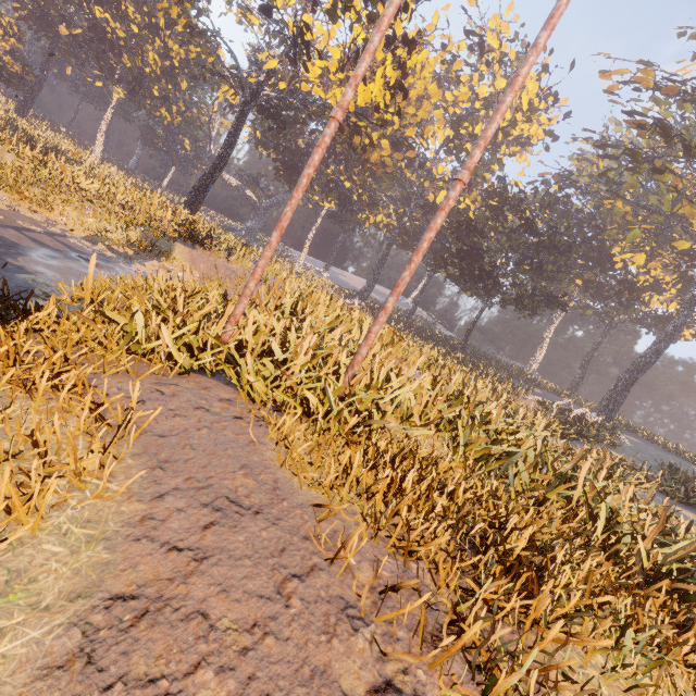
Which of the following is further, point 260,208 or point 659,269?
point 260,208

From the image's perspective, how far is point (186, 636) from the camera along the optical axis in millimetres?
1868

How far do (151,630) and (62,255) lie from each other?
12418 millimetres

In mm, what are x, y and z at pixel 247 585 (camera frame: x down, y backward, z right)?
(1550, -2270, -656)

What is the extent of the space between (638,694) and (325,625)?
2604mm

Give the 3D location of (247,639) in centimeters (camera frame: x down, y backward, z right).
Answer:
(165, -197, -57)

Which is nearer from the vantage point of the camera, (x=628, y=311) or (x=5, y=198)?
(x=5, y=198)

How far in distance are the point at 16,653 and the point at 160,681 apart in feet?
2.26

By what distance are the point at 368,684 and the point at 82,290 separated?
8.10 metres

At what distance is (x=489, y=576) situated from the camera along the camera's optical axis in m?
3.04

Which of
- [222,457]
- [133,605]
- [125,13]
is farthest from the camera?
[125,13]

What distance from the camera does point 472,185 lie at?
4188cm

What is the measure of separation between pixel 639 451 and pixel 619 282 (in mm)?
18145

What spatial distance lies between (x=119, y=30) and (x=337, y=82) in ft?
104

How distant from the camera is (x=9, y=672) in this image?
1.58 meters

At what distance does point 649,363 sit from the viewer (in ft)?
92.5

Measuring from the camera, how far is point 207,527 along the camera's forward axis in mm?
2566

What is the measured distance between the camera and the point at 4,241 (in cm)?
918

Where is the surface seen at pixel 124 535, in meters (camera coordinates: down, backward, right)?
(1.27, -2.36, -1.52)

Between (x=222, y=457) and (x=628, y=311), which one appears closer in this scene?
(x=222, y=457)

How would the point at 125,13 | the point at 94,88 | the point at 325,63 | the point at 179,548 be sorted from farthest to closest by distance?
the point at 94,88 > the point at 125,13 > the point at 325,63 > the point at 179,548

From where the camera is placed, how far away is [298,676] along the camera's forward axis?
1.92 metres

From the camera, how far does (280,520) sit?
2.94 metres
